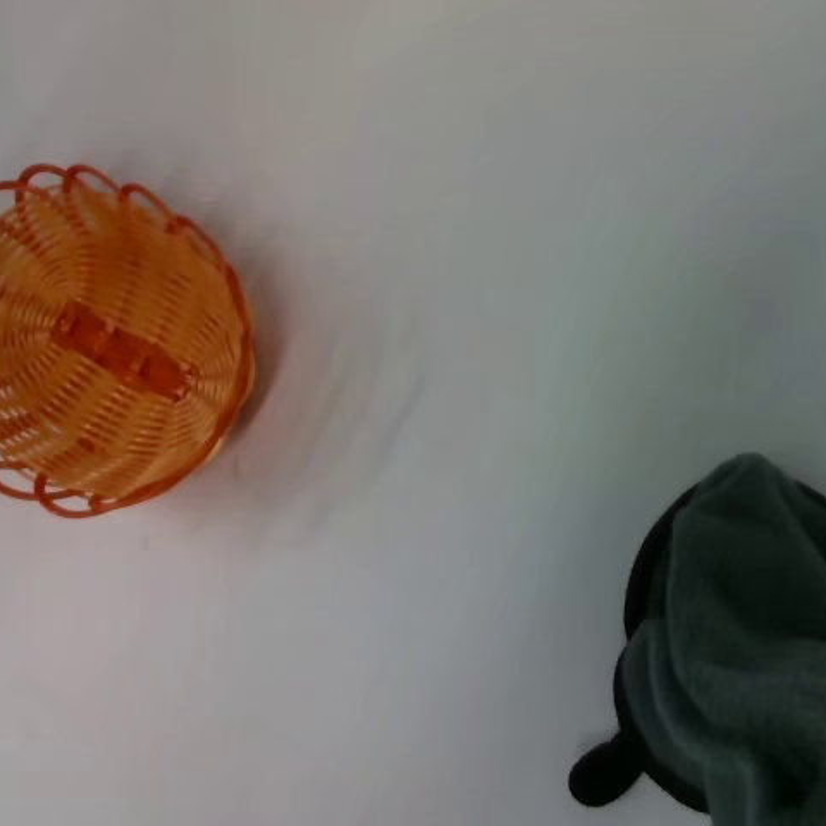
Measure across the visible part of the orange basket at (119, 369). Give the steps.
Real size ~ 12.8 cm
Opposite edges: (119, 186), (119, 506)
Size in pixels = 506 - 186 = 320 px
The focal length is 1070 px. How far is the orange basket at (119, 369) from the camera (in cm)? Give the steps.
Depth = focal length * real size / size in pixels = 1070 * 12.8 / 320 = 42.8 cm
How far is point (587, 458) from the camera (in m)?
0.392
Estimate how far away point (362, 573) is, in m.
0.407
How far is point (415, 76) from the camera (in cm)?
40.9
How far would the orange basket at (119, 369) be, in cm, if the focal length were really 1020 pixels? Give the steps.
Depth = focal length * real size / size in pixels = 1020 * 12.8 / 320 = 40.8 cm
